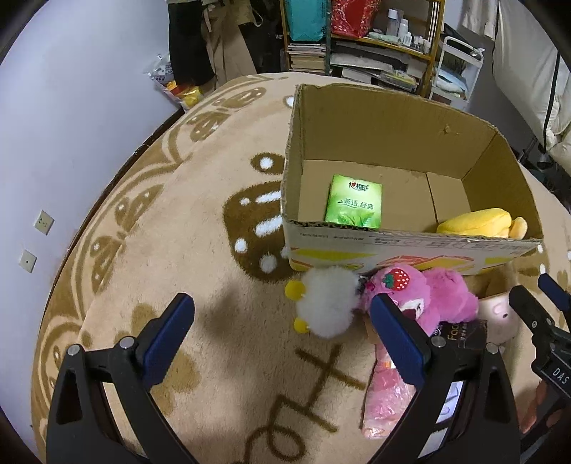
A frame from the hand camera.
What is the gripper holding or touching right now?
Possibly the pink plush toy
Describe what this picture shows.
Black robot grippers reach towards soft toys beside an open cardboard box on a beige and brown patterned carpet, with a cluttered shelf in the background.
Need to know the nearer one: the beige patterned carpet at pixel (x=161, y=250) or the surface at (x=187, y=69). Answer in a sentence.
Out of the beige patterned carpet at pixel (x=161, y=250) and the surface at (x=187, y=69), closest to the camera is the beige patterned carpet at pixel (x=161, y=250).
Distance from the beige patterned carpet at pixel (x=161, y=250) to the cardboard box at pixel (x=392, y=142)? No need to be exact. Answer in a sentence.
The vector from the cardboard box at pixel (x=392, y=142) to the beige patterned carpet at pixel (x=161, y=250) has a length of 0.29 m.
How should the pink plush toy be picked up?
Grip its soft body gently but firmly, and lift it clear of the items around it.
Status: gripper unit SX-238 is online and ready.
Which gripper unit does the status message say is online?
SX-238
